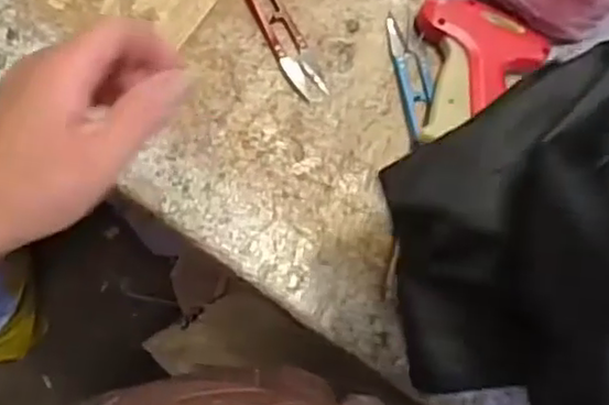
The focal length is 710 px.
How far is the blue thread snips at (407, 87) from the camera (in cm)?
54.5
